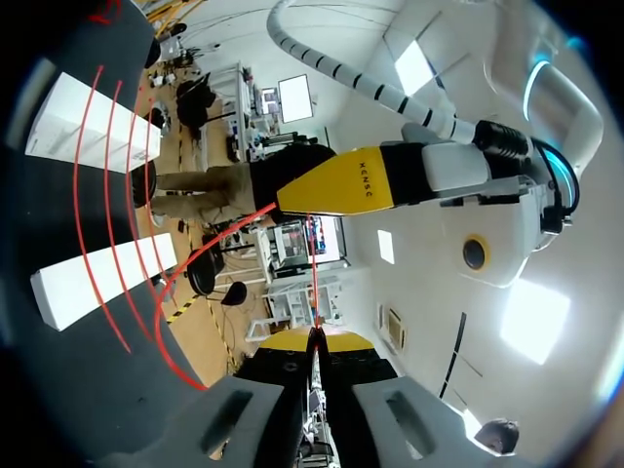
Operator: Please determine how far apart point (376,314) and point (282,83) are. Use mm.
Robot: 4937
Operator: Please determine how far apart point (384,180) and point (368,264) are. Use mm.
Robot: 5079
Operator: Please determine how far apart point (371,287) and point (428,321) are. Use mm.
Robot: 2418
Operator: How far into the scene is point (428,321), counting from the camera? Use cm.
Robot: 245.8
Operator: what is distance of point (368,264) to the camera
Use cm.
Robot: 496.2
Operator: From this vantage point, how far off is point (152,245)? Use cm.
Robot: 25.5
